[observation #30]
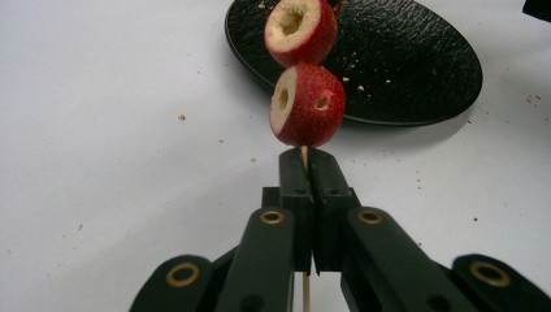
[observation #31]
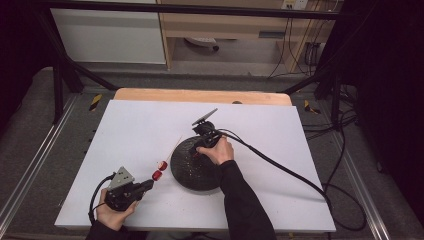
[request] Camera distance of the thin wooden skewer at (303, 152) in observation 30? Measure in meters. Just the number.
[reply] 0.101
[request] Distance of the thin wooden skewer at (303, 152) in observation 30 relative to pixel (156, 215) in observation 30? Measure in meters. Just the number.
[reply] 0.088
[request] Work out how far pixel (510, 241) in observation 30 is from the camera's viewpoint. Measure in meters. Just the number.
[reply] 0.157
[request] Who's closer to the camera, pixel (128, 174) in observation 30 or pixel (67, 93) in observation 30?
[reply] pixel (128, 174) in observation 30
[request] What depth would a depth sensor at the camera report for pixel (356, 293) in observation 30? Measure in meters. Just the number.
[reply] 0.068
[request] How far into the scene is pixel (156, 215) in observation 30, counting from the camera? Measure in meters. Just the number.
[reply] 0.143
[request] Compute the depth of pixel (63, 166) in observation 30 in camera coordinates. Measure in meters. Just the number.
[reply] 0.153
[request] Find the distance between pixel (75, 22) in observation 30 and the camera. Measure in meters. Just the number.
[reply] 0.233
